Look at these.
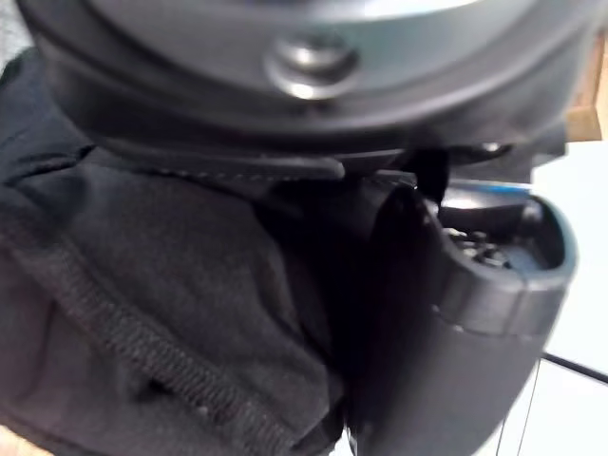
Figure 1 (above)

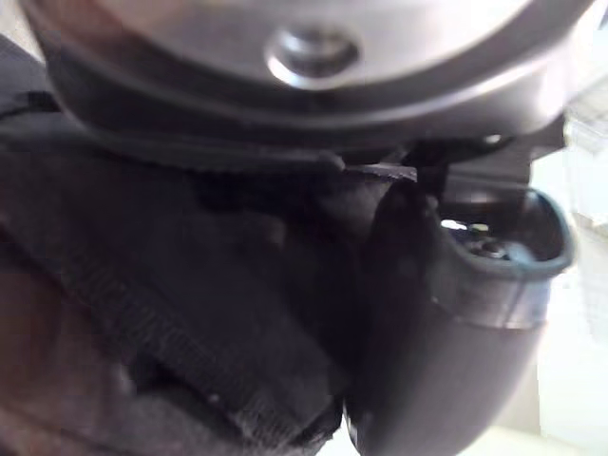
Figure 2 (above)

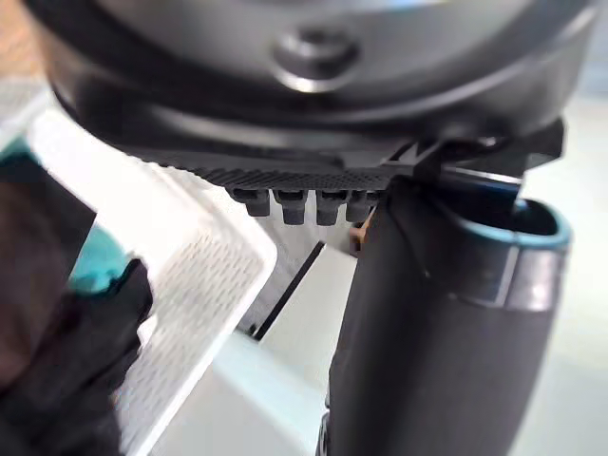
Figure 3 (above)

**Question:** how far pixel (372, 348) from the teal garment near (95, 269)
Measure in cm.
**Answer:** 26.8cm

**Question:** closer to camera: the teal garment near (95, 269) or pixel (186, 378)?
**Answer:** The teal garment near (95, 269)

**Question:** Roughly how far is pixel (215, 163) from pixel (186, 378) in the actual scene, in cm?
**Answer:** 30.4cm

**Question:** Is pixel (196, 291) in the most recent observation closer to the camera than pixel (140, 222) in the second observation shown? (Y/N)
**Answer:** N

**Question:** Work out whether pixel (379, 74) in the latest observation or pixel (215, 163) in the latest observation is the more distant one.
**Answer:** Pixel (215, 163) in the latest observation

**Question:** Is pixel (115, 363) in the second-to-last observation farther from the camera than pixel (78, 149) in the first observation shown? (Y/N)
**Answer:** N

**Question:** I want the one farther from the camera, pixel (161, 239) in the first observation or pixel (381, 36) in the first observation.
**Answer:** Pixel (161, 239) in the first observation

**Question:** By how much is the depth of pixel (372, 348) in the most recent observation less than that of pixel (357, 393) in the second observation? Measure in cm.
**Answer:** 2.4cm

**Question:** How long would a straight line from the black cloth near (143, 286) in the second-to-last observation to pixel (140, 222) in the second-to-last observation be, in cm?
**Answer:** 1.5cm

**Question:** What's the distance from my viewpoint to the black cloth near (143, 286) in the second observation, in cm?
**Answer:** 6.4cm

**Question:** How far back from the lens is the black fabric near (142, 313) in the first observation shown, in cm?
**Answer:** 6.7cm

